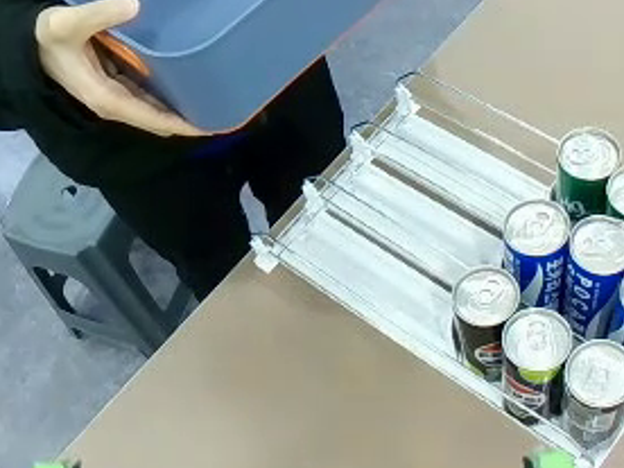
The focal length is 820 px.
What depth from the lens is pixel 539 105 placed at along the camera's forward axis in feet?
2.712

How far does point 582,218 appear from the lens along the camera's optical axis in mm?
593

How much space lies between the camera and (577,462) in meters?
0.622

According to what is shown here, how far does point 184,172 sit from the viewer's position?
0.929 metres

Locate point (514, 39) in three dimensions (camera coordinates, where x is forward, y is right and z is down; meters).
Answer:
(0.879, 0.228, -0.218)

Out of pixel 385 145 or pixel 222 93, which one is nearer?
pixel 222 93

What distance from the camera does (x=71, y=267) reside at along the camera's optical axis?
1.497 metres

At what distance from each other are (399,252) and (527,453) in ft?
0.748

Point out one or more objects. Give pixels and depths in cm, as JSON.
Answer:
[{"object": "dispenser", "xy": [360, 202], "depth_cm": 81.0}]

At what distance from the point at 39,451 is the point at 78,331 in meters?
0.289

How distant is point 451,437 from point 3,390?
1432 millimetres

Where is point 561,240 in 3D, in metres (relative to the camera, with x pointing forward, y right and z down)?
(0.591, 0.187, 0.005)

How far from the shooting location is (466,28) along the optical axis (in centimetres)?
90.3

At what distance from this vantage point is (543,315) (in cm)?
58.1

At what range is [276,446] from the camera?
704 millimetres

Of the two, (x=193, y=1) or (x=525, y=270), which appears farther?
(x=193, y=1)

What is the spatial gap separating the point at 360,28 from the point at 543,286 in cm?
167.2

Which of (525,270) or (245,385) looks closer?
(525,270)
